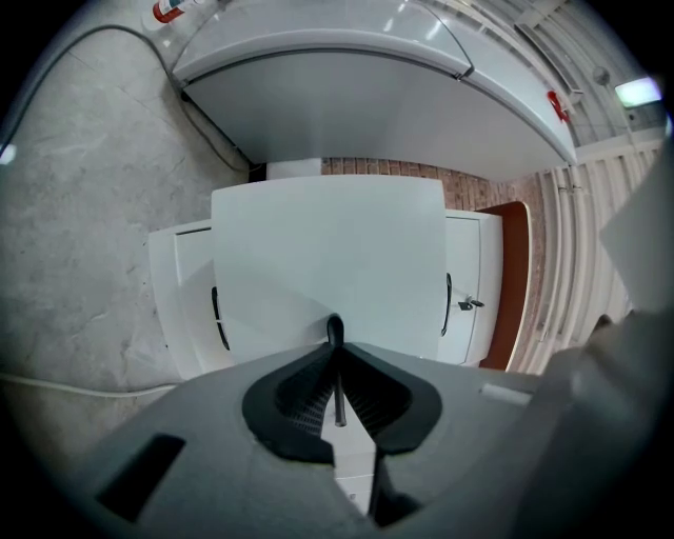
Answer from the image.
Operator: Where in the image do you see any drawer, and how far from the camera (in cm)?
Robot: (196, 290), 21 cm
Operator: Which has more distance from the camera: point (422, 141) or point (193, 324)?
Robot: Point (422, 141)
Operator: Need depth of point (292, 147) from the camera. Give it in cm. Roughly is fine.
Robot: 53 cm
